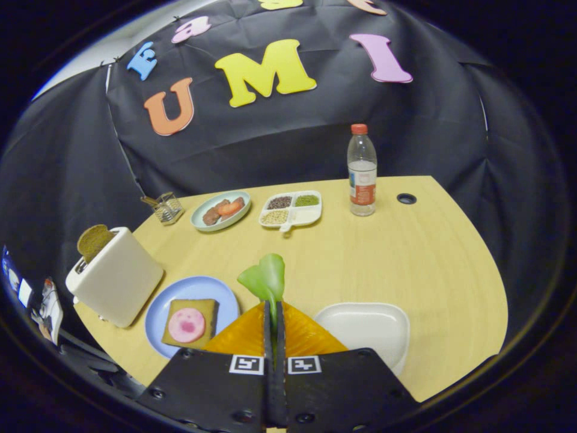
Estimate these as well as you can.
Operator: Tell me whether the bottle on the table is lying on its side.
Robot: No, it's upright.
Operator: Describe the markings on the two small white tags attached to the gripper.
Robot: Each tag has a black-and-white, blocky square pattern like a printed marker code.
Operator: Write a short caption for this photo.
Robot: Gripper holding a leafy green over a breakfast table
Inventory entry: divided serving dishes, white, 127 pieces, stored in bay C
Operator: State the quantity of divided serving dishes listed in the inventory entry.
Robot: 127 pieces
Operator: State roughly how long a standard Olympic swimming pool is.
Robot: A standard Olympic swimming pool is 50 metres long.
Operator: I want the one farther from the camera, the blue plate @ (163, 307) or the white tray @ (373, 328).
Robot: The blue plate, by depth.
